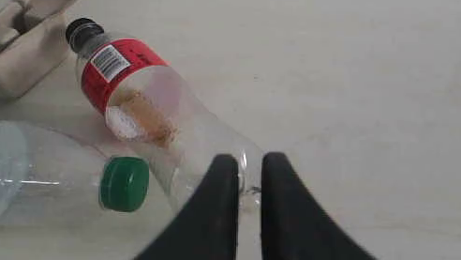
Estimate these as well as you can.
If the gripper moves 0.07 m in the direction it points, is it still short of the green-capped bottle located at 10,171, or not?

yes

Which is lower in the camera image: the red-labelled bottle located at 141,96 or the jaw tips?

the jaw tips

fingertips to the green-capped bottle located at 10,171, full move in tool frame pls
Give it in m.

left: 0.145 m; down: 0.089 m; forward: 0.143 m

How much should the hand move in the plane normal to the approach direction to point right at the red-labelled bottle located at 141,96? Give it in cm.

left: 7.3 cm; down: 6.1 cm

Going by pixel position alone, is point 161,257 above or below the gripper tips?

below

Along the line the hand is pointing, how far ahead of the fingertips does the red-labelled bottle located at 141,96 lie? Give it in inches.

7.5 in

